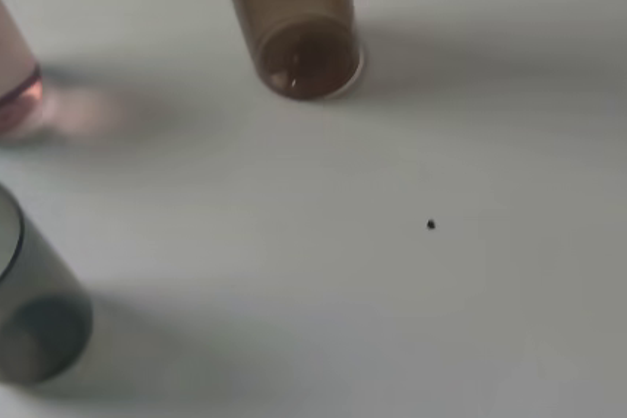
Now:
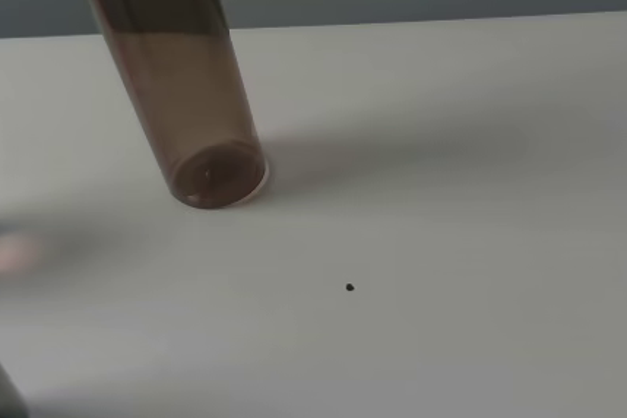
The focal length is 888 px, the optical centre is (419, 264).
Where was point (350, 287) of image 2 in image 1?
[430, 225]
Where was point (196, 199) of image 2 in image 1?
[281, 84]
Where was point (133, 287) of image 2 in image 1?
[206, 178]
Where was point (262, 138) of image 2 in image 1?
[359, 19]
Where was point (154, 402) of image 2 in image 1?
[216, 318]
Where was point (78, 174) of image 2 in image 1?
[159, 25]
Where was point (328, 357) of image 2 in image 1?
[395, 302]
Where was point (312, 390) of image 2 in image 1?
[374, 337]
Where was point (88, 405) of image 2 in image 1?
[150, 307]
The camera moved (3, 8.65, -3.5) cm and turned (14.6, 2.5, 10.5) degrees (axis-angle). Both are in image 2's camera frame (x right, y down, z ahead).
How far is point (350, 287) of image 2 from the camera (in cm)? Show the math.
Same point in image 1: (430, 225)
Lens distortion: small
With the camera's turn undone = (430, 225) rotated by (-14.6, -2.5, -10.5) degrees = (405, 455)
Disparity in y = 455 - 287 = 168 px
Pixels from centre = 455 - 264 = 191 px
Depth = (focal length * move down - pixels from centre * move ahead) / disparity = (888 * 8.65 - 191 * (-3.5)) / 168 = (7681.2 - (-668.5)) / 168 = 8349.7 / 168 = 49.7 cm
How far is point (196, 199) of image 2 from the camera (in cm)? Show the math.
Same point in image 1: (281, 84)
Lens distortion: small
With the camera's turn undone = (281, 84) rotated by (-14.6, -2.5, -10.5) degrees = (234, 342)
Disparity in y = 342 - 199 = 143 px
Pixels from centre = 342 - 264 = 78 px
Depth = (focal length * move down - pixels from centre * move ahead) / disparity = (888 * 8.65 - 78 * (-3.5)) / 143 = (7681.2 - (-273)) / 143 = 7954.2 / 143 = 55.6 cm
